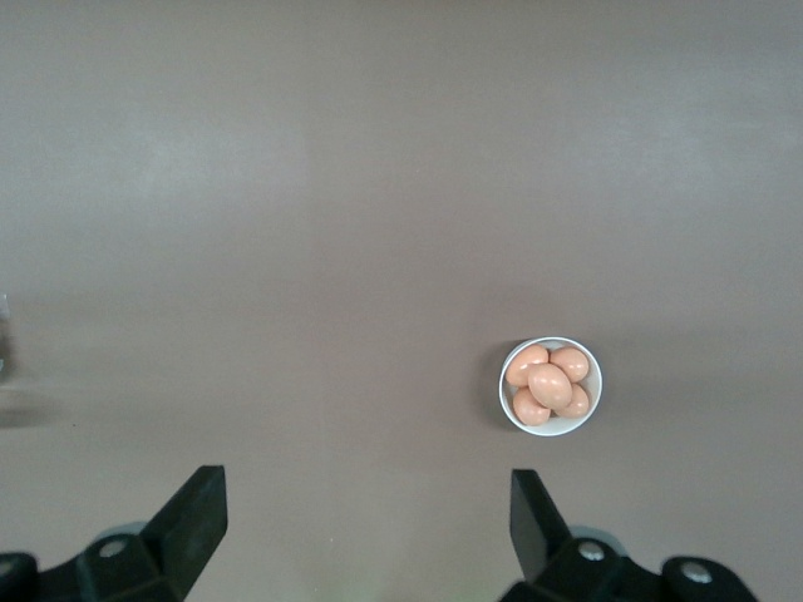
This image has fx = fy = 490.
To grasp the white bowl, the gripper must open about 117 millimetres.
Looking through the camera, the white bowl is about 572 millimetres away.
